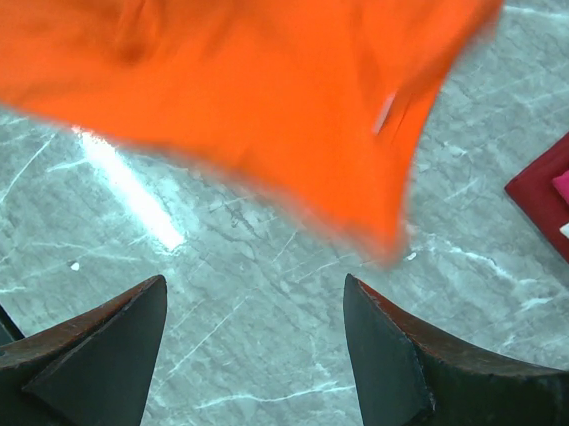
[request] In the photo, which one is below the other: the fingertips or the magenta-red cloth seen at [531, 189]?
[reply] The fingertips.
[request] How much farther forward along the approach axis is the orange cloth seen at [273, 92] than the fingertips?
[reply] 19.5 centimeters.
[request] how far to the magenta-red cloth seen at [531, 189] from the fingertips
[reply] 22.5 centimeters.
